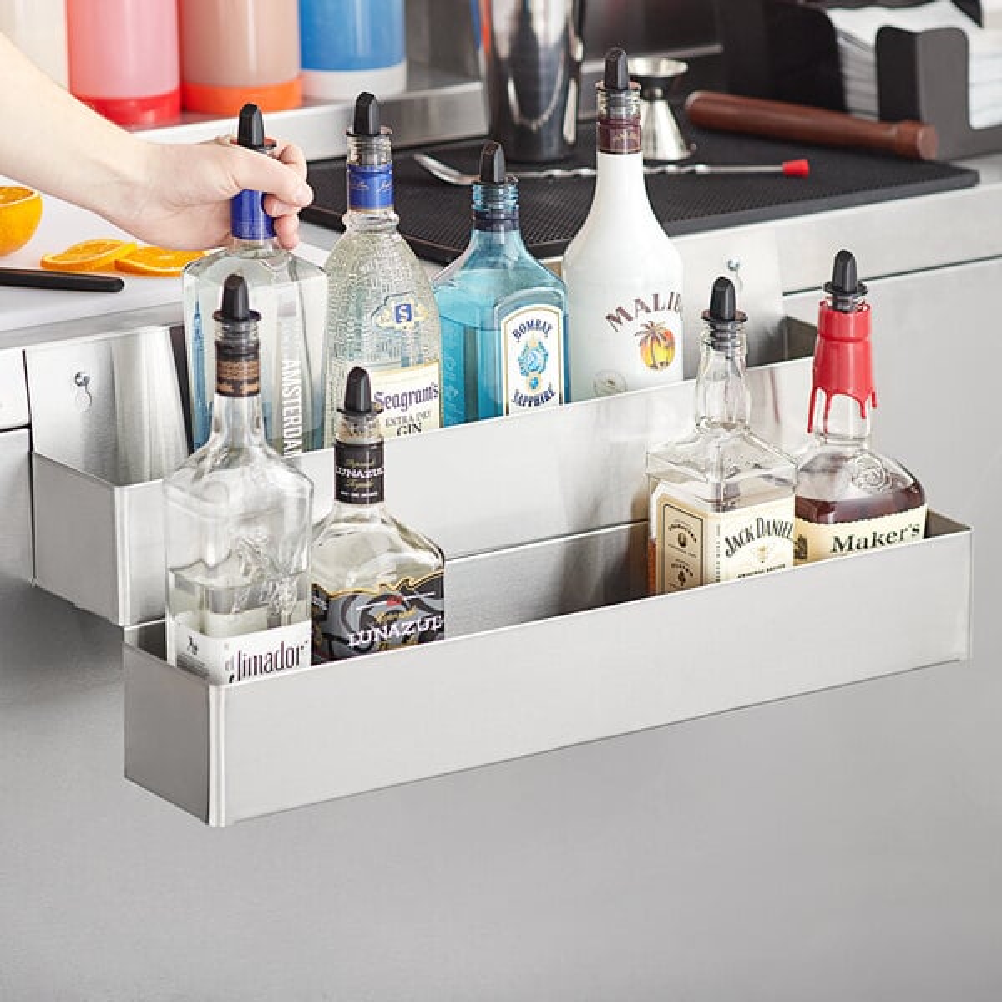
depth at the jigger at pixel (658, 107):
2.64 meters
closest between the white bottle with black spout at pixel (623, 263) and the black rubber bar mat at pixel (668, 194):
the white bottle with black spout
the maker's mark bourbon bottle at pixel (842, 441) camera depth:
2.17 meters
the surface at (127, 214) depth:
2.18 meters
